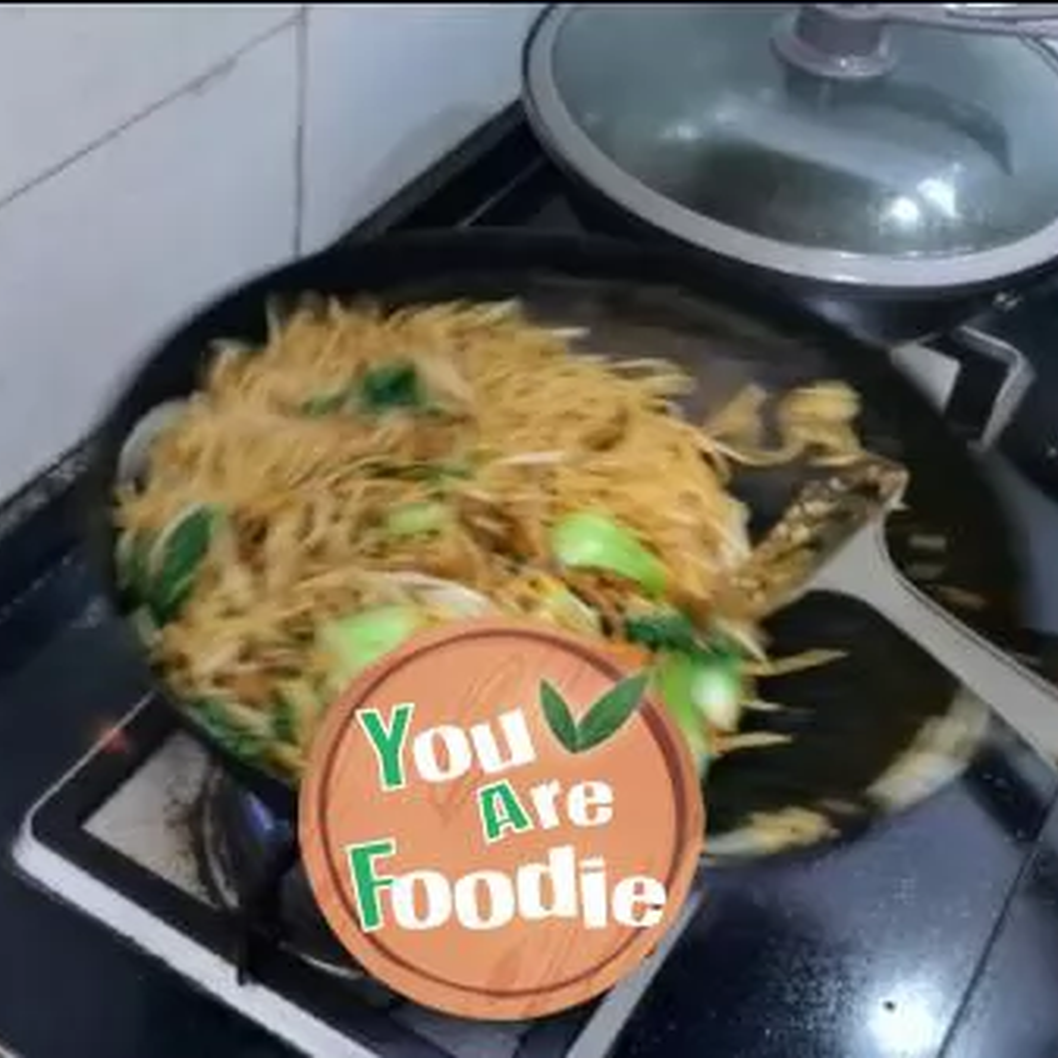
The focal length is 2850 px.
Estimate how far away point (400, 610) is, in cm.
87.7
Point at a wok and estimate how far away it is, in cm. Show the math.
Position in the image: (720, 356)
Opposite edges: (249, 280), (1021, 638)
Size in pixels = sqrt((1021 - 249)**2 + (638 - 280)**2) = 851 px
Real size ~ 29.2 cm
Depth = focal length * real size / size in pixels = 2850 * 29.2 / 851 = 97.8 cm
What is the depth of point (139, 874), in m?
0.942
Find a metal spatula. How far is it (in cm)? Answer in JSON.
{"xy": [984, 670], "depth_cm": 88.3}
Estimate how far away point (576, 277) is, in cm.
102.2
